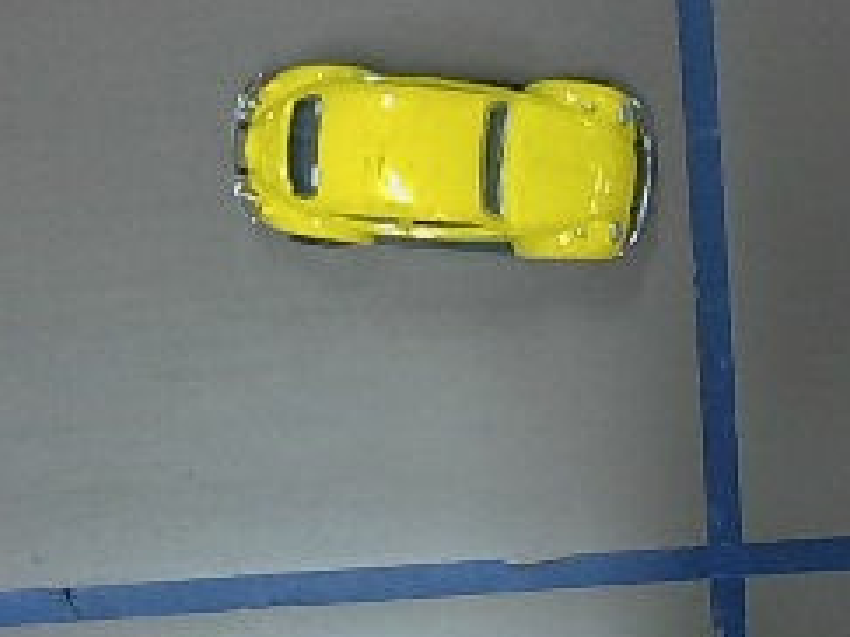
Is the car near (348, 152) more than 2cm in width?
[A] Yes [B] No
[A]

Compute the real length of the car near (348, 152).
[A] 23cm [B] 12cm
[B]

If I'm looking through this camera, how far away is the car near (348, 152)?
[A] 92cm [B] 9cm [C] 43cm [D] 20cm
[C]

